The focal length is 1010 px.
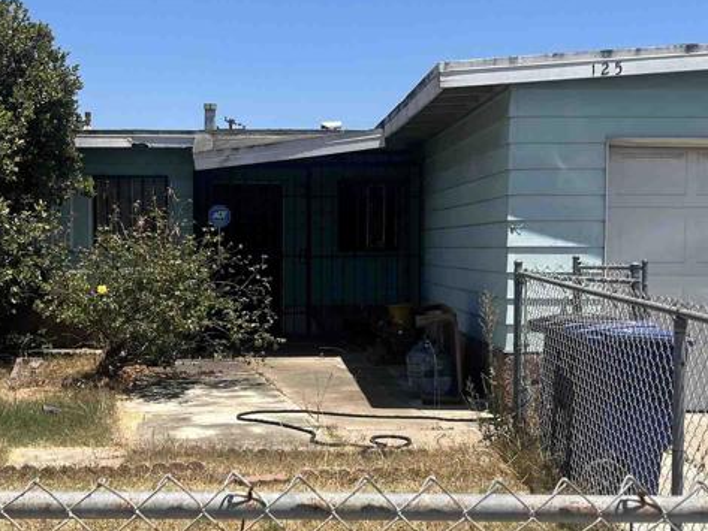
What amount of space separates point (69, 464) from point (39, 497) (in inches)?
193

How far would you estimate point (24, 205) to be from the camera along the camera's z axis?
11823 mm

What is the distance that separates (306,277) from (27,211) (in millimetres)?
5093

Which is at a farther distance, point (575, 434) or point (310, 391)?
point (310, 391)

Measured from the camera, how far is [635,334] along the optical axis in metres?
5.41

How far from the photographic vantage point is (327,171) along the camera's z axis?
1519 cm

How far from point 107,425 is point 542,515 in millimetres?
6452

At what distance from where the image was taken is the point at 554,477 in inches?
242

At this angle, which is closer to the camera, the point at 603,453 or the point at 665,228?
the point at 603,453

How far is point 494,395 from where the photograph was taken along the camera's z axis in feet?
26.7

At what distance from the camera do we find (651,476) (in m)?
5.23

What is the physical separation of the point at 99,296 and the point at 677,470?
6942 mm

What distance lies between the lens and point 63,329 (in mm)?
12897

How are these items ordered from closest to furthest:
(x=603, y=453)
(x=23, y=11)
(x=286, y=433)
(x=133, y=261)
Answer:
(x=603, y=453) < (x=286, y=433) < (x=133, y=261) < (x=23, y=11)

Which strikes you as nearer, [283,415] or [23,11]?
[283,415]

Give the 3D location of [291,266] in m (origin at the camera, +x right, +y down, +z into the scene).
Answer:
(-0.99, 0.03, 15.55)

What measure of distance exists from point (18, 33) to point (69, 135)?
1344mm

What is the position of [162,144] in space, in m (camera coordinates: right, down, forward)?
(-2.64, -1.67, 13.73)

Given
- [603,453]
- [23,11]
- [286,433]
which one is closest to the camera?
[603,453]

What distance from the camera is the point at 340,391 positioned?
10.4 m

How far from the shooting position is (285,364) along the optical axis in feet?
41.2

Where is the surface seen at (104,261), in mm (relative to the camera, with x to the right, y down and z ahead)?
(-2586, -45, 10247)

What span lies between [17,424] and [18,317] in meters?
5.31
